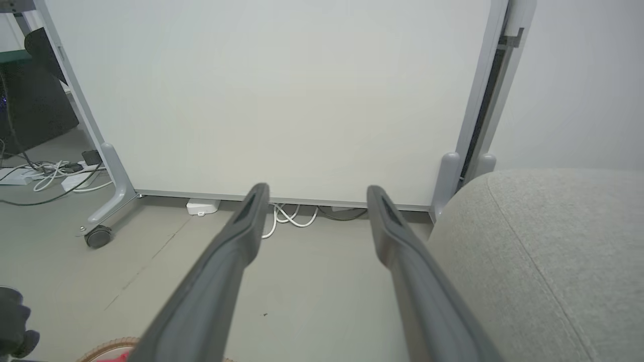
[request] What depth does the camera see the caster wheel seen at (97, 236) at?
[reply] 678mm
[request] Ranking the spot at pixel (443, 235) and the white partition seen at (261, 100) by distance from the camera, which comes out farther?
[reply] the white partition seen at (261, 100)
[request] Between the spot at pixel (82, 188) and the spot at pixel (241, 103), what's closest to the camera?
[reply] the spot at pixel (241, 103)
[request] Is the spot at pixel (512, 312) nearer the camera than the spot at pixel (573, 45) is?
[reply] yes
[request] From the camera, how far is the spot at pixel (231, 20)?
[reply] 499mm
